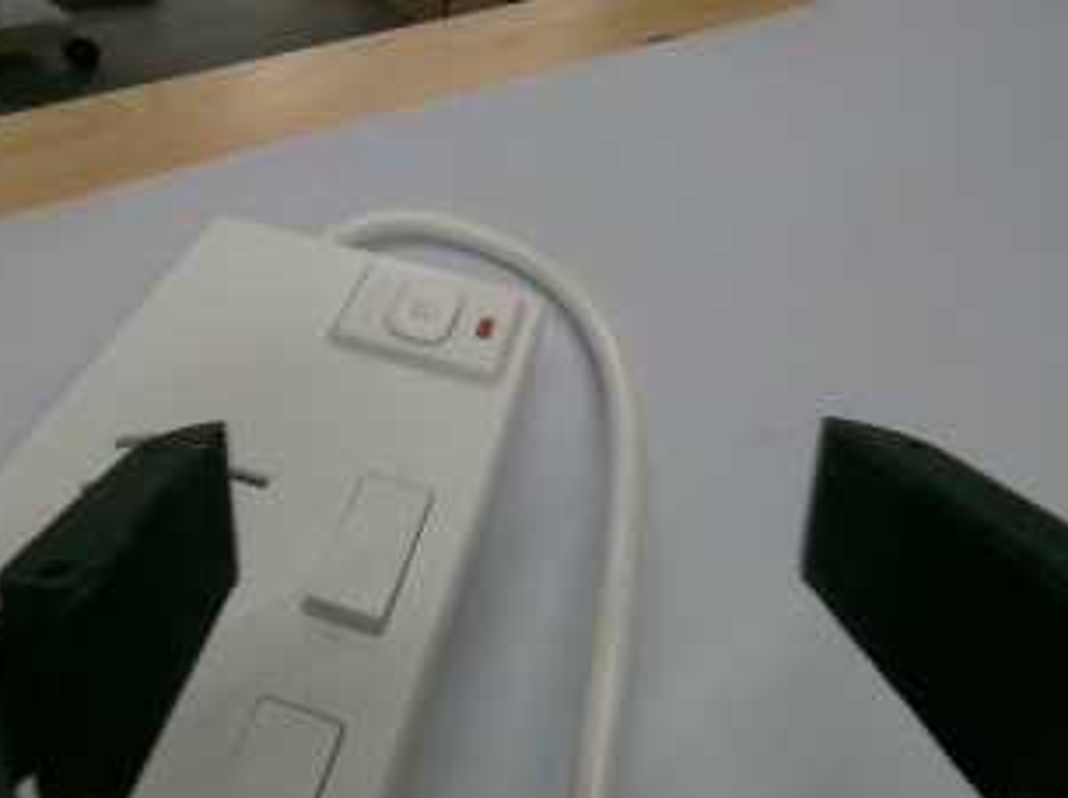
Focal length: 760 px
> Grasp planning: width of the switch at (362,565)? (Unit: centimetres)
Probably around 1.3 cm.
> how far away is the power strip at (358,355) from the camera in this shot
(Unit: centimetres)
16.2 cm, roughly.
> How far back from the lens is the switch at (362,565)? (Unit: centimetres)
Roughly 13.0 cm.
